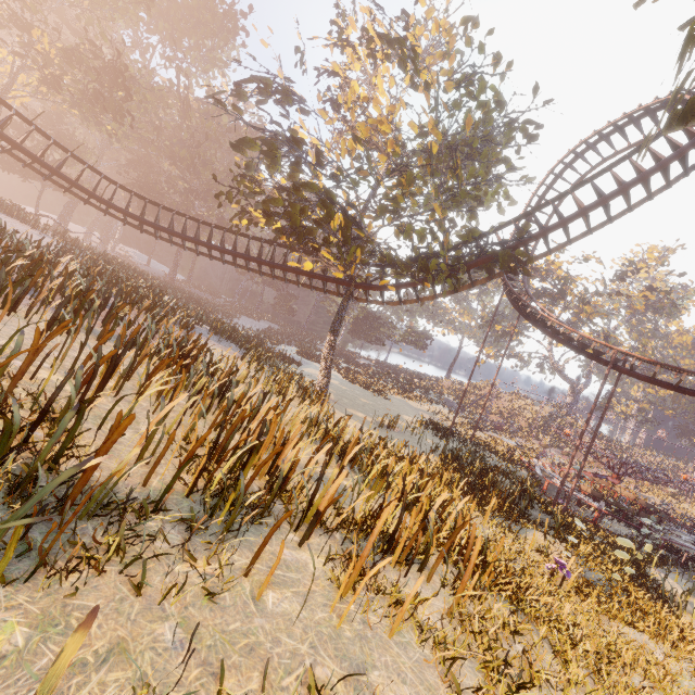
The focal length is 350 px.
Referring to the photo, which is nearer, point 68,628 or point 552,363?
point 68,628

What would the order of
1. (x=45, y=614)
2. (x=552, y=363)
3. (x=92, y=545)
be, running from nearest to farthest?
(x=45, y=614) → (x=92, y=545) → (x=552, y=363)

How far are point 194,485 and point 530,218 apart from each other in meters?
30.3

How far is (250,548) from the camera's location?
166 inches

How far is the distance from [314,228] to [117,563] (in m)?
14.0

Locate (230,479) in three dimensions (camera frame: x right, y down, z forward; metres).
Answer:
(-1.75, 1.98, 5.22)

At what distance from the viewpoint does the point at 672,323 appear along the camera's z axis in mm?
72000

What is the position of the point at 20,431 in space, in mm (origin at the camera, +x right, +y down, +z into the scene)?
(-3563, 916, 3781)

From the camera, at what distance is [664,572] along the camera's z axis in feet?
55.9

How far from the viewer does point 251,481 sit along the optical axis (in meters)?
4.82

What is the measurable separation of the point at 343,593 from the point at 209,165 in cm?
5651

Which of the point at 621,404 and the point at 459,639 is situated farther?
the point at 621,404

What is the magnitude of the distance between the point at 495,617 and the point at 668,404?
90704 mm

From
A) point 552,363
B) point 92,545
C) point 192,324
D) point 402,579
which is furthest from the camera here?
point 552,363

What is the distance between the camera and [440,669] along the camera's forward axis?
3.95 meters

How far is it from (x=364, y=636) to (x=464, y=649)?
4.54 feet

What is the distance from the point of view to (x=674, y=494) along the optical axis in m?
41.0

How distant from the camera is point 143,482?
4.21 meters

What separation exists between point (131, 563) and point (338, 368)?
3775 centimetres

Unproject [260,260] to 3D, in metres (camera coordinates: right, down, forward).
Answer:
(-5.30, -5.30, 21.08)

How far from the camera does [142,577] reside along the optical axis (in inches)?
112

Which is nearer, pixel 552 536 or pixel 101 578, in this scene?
pixel 101 578

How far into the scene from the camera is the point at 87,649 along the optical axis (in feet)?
7.50
